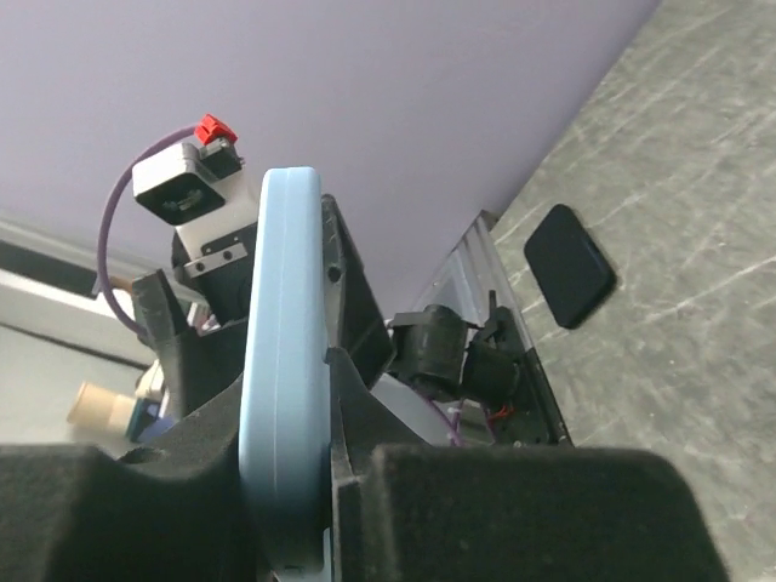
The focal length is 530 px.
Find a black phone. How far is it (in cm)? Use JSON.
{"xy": [575, 275], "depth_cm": 53.9}
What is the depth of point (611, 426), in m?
0.445
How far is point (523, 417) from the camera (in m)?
0.544
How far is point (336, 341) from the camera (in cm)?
26.3
